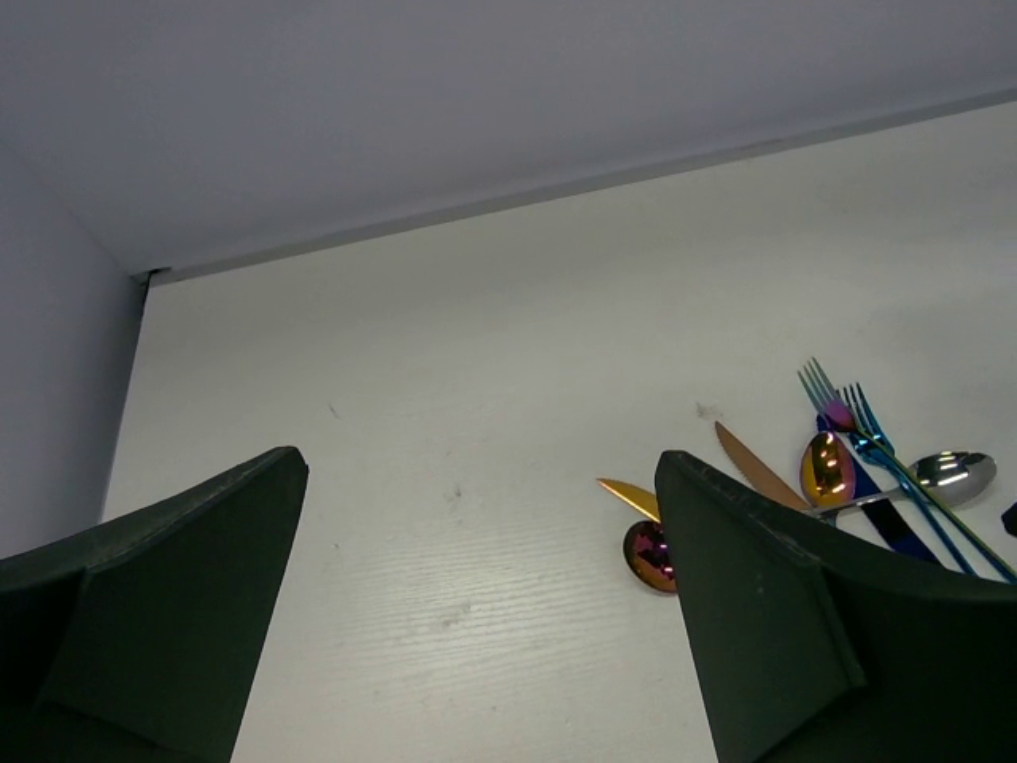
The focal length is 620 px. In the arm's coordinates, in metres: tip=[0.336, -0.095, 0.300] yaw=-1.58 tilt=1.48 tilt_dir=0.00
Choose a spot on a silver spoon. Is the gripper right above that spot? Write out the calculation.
Silver spoon: pixel (958, 476)
Spot straight below the gripper: (555, 675)
Gap right in the picture ≈ 0.263 m
Gap up in the picture ≈ 0.107 m
Picture right, in the arm's axes = (cos(yaw), sin(yaw)) = (cos(-1.58), sin(-1.58)) = (-0.009, -1.000)
Picture up, in the arm's axes = (-sin(yaw), cos(yaw)) = (1.000, -0.009)
Move = gap right · picture right + gap up · picture up = 0.263 · (-0.009, -1.000) + 0.107 · (1.000, -0.009) = (0.105, -0.264) m
New position = tip + move = (0.336, -0.095) + (0.105, -0.264) = (0.441, -0.359) m
Distance to move = √(0.105² + (-0.264)²) = 0.284 m
Lined up (within 0.02 m)? 0.284 ≥ 0.02, so no
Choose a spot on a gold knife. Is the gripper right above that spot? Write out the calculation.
Gold knife: pixel (757, 472)
Spot straight below the gripper: (555, 675)
Gap right in the picture ≈ 0.144 m
Gap up in the picture ≈ 0.123 m
Picture right, in the arm's axes = (cos(yaw), sin(yaw)) = (cos(-1.58), sin(-1.58)) = (-0.009, -1.000)
Picture up, in the arm's axes = (-sin(yaw), cos(yaw)) = (1.000, -0.009)
Move = gap right · picture right + gap up · picture up = 0.144 · (-0.009, -1.000) + 0.123 · (1.000, -0.009) = (0.122, -0.145) m
New position = tip + move = (0.336, -0.095) + (0.122, -0.145) = (0.458, -0.240) m
Distance to move = √(0.122² + (-0.145)²) = 0.189 m
Lined up (within 0.02 m)? 0.189 ≥ 0.02, so no
